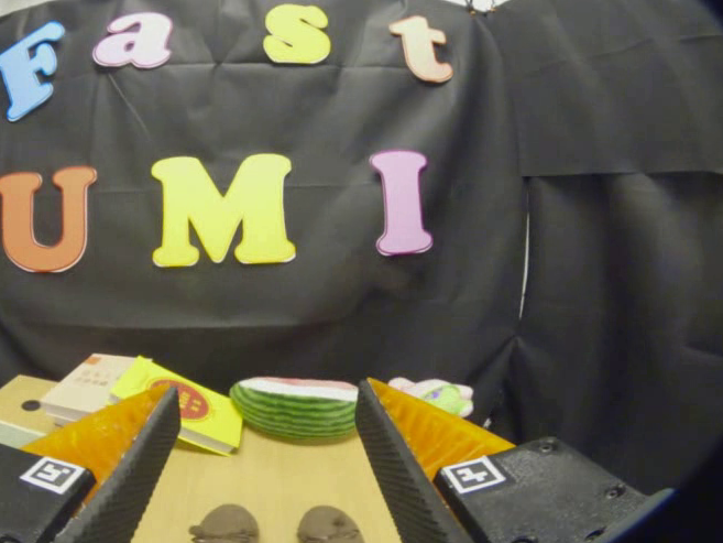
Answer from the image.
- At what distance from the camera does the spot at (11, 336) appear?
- 0.617m from the camera.
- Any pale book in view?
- yes
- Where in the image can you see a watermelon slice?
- (297, 409)
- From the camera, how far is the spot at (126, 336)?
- Close to 0.741m.
